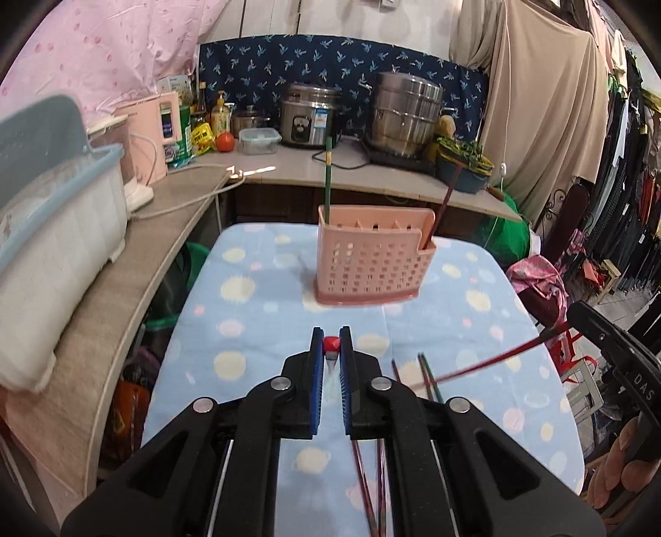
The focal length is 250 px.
How much distance separates the camera from the spot at (511, 270)? Tell me briefly. -> The depth of the spot at (511, 270) is 92.6 cm.
Please tell me the depth of the spot at (150, 226) as seen from the camera. Answer in a sentence. -> Judging by eye, the spot at (150, 226) is 40.1 cm from the camera.
Along the viewing direction, how far away is the spot at (462, 227)? Answer in a sentence. -> The photo places the spot at (462, 227) at a depth of 95.3 cm.
The spot at (520, 163) further away than the spot at (249, 70)? Write 1 for yes and 0 for no. -> 1
Need the farther of the spot at (325, 454) and the spot at (377, 138) from the camera. Answer in a sentence. -> As for the spot at (325, 454) and the spot at (377, 138), the farther away is the spot at (377, 138).
The spot at (377, 138) from the spot at (511, 270), distance? Answer in a sentence. -> From the spot at (377, 138) to the spot at (511, 270) it is 80.4 cm.
